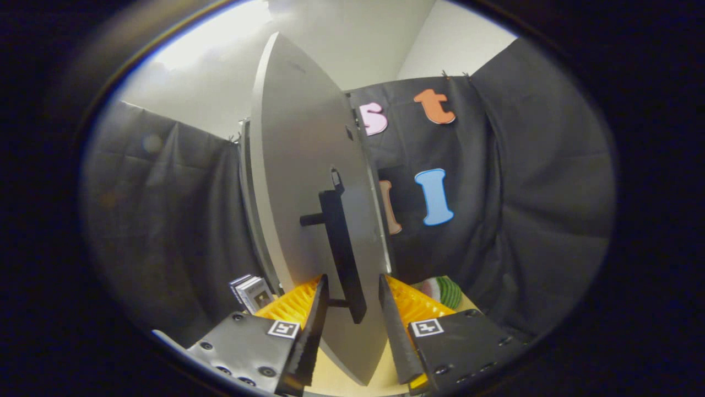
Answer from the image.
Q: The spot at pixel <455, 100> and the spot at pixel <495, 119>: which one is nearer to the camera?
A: The spot at pixel <495, 119>
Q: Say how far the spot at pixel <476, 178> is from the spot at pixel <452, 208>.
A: Roughly 7.9 inches
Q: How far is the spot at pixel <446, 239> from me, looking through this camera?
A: Roughly 30.6 inches
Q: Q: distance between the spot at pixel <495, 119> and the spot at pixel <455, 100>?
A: Roughly 9.5 inches
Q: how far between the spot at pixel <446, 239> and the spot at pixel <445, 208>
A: Roughly 6.6 inches
